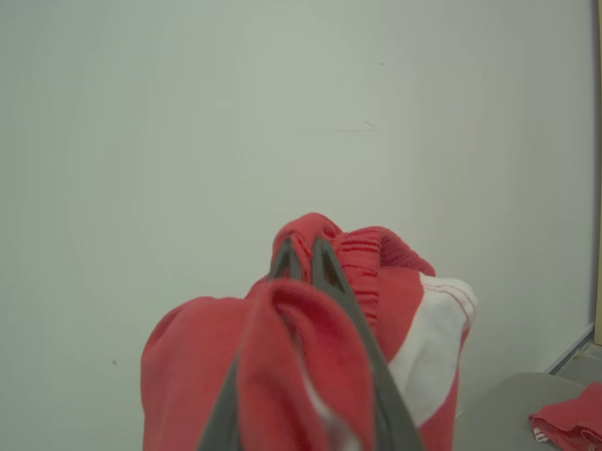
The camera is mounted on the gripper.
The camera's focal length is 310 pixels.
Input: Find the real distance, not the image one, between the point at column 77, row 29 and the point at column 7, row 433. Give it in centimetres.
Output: About 46.6 centimetres apart.
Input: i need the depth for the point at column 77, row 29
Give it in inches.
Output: Maybe 13.3 inches.
